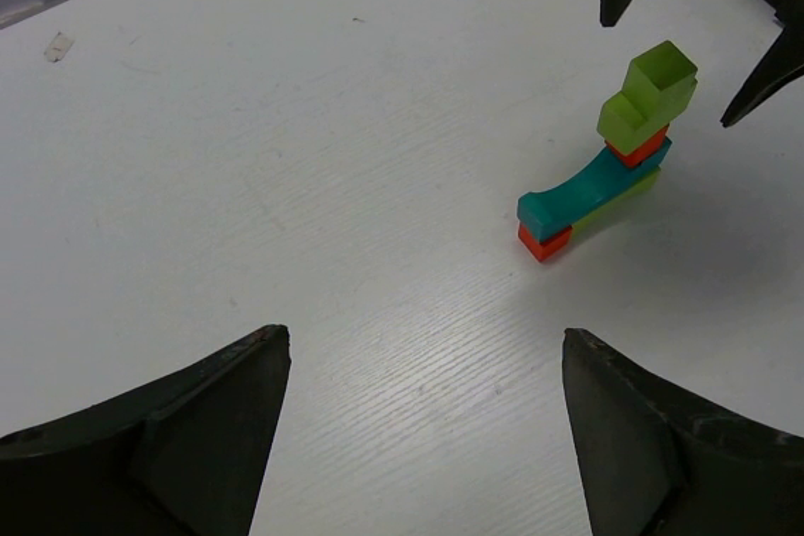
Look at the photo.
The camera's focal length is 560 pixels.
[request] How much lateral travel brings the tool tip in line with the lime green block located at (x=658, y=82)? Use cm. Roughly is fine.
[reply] Right by 11 centimetres.
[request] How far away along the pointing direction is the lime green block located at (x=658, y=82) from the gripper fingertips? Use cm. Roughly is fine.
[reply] 17 centimetres.
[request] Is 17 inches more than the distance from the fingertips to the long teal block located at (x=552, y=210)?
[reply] Yes.
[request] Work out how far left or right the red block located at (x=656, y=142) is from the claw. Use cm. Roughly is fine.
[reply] Right by 13 centimetres.
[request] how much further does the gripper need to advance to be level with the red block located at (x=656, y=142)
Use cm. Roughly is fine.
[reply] 19 centimetres.
